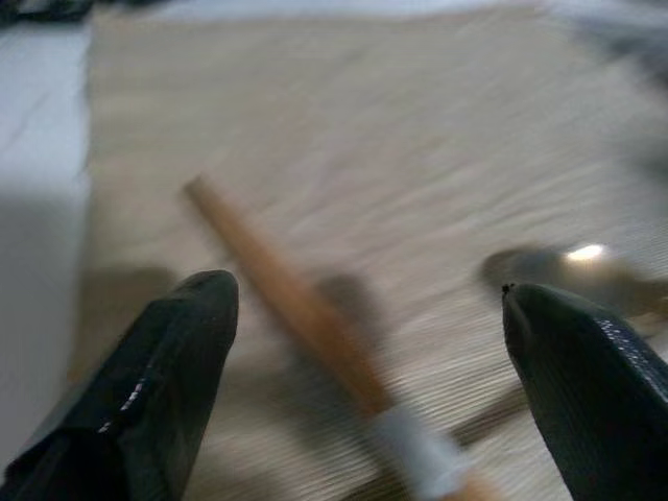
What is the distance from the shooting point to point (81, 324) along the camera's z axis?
140 millimetres

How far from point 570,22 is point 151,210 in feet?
1.25

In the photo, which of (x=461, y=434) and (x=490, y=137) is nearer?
(x=461, y=434)

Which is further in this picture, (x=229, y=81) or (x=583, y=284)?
(x=229, y=81)

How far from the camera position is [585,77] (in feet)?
0.94

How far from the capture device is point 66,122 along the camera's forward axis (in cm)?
19.6

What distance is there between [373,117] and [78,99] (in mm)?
150

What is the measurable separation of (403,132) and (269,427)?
165 mm

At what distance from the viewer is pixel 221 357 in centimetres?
9.3

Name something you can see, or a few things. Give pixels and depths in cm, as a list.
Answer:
- chopsticks (302, 313): 14.5 cm

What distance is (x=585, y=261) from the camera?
7.19 inches

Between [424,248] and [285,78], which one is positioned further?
[285,78]

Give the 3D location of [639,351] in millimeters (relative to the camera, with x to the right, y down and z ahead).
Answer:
(47, 15, 65)

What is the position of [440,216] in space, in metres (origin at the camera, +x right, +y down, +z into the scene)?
(0.047, -0.017, 0.190)

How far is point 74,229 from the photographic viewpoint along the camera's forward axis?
161 millimetres

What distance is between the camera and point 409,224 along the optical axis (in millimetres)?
185

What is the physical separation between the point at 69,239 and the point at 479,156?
19.3 cm

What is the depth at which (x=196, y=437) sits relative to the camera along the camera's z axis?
7.8 centimetres
